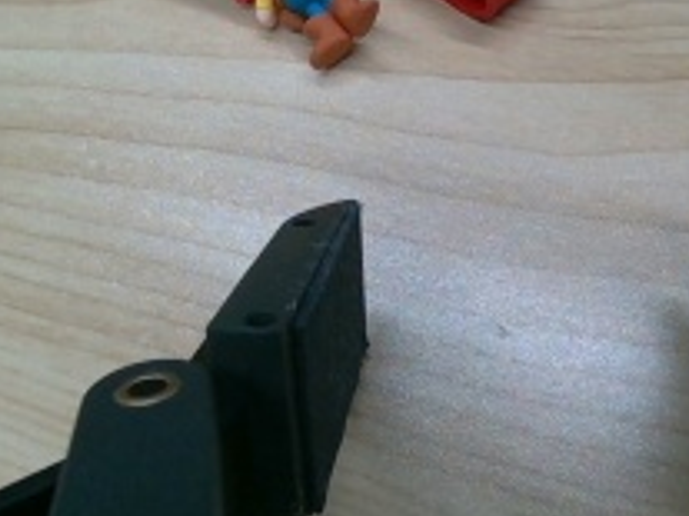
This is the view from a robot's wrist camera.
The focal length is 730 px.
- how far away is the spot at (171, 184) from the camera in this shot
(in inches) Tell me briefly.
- Looks like 5.1 inches.
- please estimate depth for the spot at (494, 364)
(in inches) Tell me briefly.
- Around 4.2 inches.
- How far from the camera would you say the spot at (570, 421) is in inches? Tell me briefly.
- Roughly 4.0 inches.
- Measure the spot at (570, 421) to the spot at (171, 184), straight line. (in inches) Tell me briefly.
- Approximately 3.0 inches.
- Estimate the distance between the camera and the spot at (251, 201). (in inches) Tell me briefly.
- The depth is 5.0 inches.
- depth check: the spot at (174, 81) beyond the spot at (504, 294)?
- Yes.
